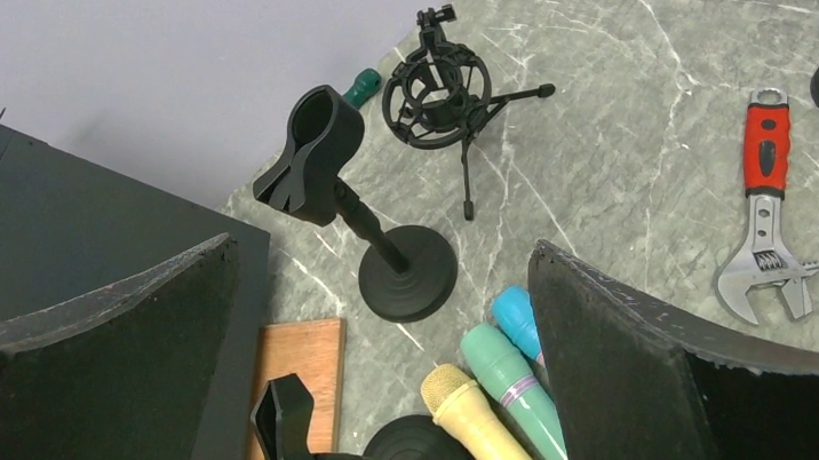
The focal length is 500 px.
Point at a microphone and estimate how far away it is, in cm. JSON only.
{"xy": [497, 363], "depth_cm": 42.2}
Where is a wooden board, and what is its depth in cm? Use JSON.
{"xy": [302, 346], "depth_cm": 52.4}
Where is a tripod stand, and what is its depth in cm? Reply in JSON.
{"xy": [446, 108], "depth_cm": 40.5}
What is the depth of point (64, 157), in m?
0.455
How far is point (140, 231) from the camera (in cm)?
47.9
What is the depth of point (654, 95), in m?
0.553
